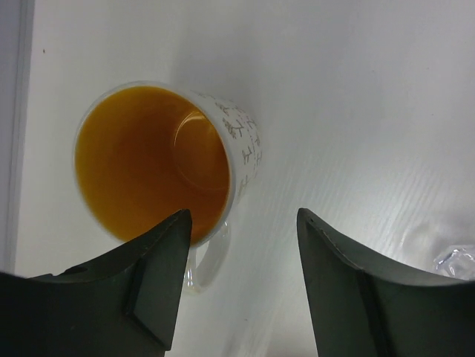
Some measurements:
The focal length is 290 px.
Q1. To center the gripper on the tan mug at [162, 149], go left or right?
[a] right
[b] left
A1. [b]

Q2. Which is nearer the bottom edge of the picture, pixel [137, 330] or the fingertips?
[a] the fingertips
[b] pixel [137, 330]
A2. [b]

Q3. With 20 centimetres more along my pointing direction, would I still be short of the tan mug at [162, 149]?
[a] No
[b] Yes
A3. [a]

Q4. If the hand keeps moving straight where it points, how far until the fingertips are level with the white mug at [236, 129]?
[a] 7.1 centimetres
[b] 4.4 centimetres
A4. [b]

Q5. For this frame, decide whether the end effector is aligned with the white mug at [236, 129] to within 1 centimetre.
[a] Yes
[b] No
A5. [b]

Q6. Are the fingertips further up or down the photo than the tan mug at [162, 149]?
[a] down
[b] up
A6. [a]

